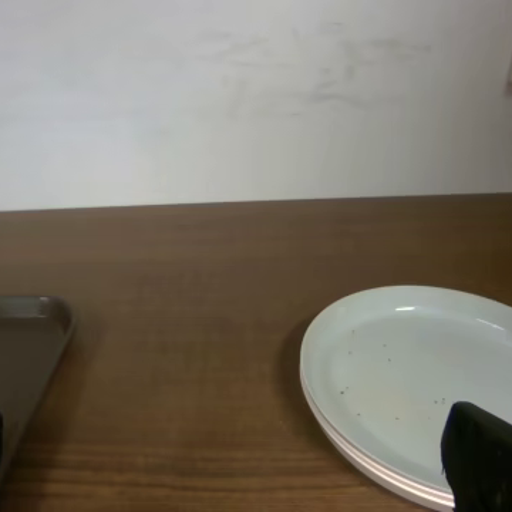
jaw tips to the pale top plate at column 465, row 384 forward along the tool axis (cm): 17.7
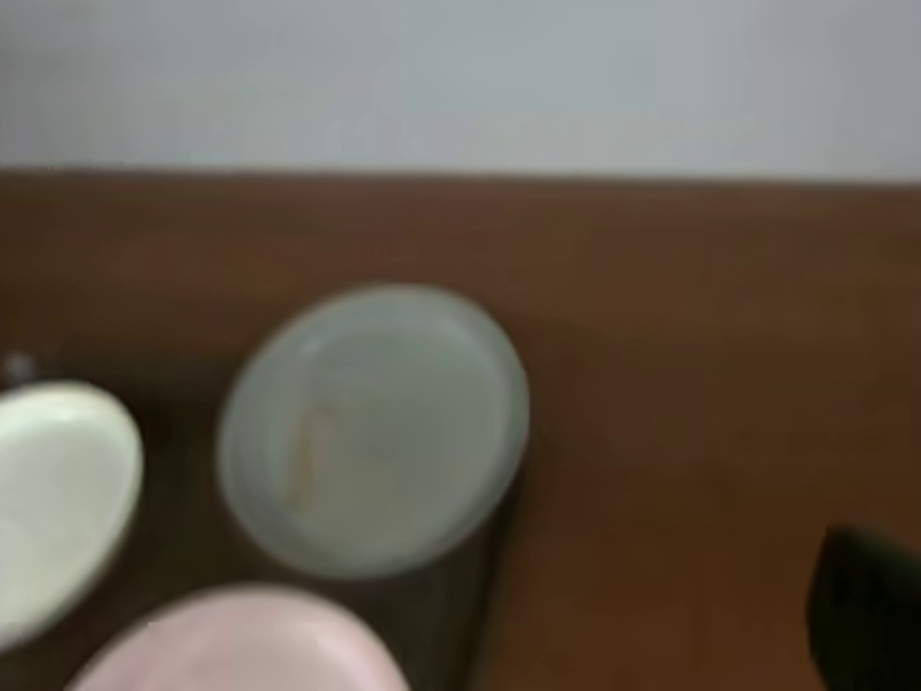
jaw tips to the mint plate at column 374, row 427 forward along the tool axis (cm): 36.6
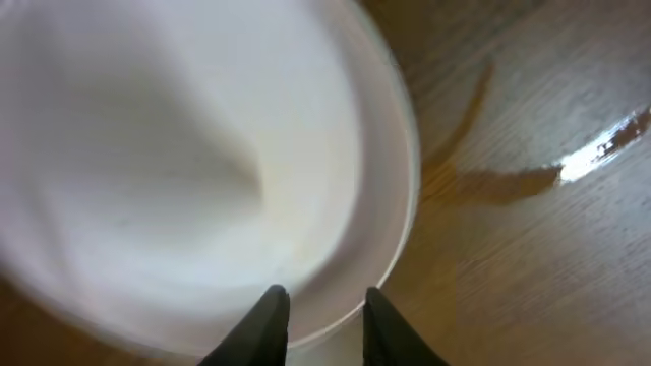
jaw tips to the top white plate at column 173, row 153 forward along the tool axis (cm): 7.4
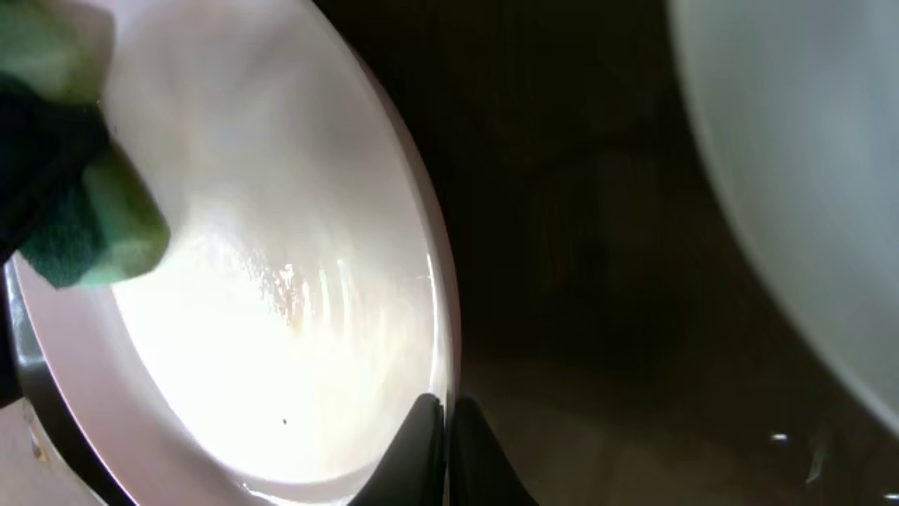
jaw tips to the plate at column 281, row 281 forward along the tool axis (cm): 4.1
